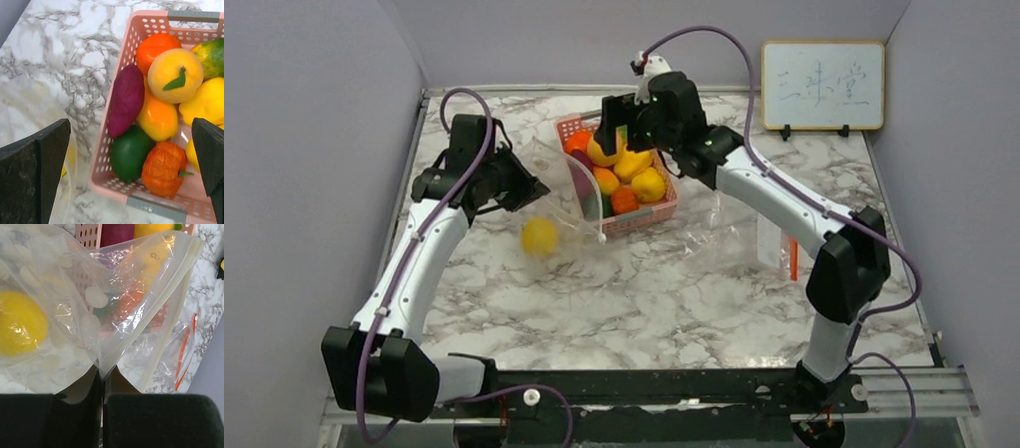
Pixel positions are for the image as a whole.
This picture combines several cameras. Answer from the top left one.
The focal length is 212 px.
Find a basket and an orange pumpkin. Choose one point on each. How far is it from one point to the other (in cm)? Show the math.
Basket: at (145, 205), depth: about 27.7 cm
Orange pumpkin: at (163, 169), depth: about 29.1 cm
Difference across the image: about 5.1 cm
Depth difference = 29.1 - 27.7 = 1.4 cm
Total distance = sqrt(difference across the image^2 + depth difference^2) = sqrt(5.1^2 + 1.4^2) = 5.3 cm
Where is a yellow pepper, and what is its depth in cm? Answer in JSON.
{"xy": [211, 101], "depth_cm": 30.0}
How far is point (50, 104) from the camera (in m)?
0.455
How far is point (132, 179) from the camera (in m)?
0.324
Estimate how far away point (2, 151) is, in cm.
8.8
